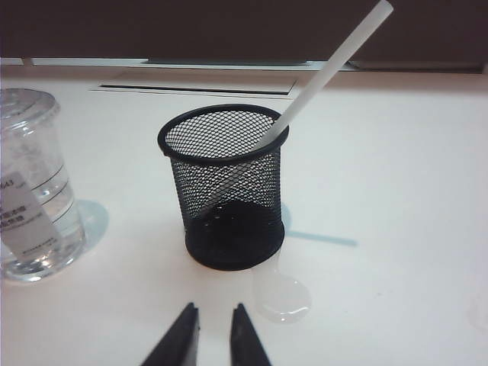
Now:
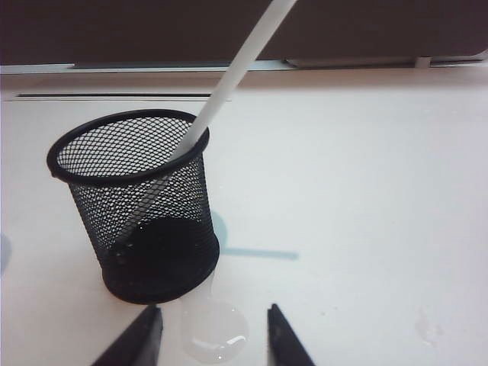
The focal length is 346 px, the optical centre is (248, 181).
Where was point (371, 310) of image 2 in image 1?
[425, 297]
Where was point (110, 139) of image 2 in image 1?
[201, 129]
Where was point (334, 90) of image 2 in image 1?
[397, 92]
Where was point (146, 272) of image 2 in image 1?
[224, 243]
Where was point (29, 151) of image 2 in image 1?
[115, 135]
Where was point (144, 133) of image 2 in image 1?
[228, 125]
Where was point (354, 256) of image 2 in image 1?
[411, 249]
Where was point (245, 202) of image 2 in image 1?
[308, 193]
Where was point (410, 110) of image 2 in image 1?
[476, 116]
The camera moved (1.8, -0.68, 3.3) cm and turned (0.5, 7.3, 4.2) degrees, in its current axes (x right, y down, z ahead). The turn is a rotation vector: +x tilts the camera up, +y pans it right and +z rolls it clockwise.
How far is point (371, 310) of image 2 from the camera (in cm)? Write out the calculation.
Same point in image 1: (425, 297)
Lens distortion: small
Without the rotation = (425, 297) rotated by (-0.5, -7.3, -4.2) degrees = (380, 283)
Shift in y = 283 - 310 = -27 px
Pixels from centre = 283 - 181 = 102 px
Depth = (focal length * move down - pixels from centre * move ahead) / shift = (346 * (-0.68) - 102 * 3.3) / (-27) = (-235.28 - 336.6) / (-27) = -571.88 / (-27) = 21.2 cm
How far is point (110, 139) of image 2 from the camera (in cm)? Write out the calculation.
Same point in image 1: (201, 129)
Lens distortion: small
Without the rotation = (201, 129) rotated by (-0.5, -7.3, -4.2) degrees = (151, 136)
Shift in x = 151 - 110 = 41 px
Pixels from centre = 151 - 248 = -97 px
Depth = (focal length * move right - pixels from centre * move ahead) / shift = (346 * 1.8 - (-97) * 3.3) / 41 = (622.8 - (-320.1)) / 41 = 942.9 / 41 = 23.0 cm
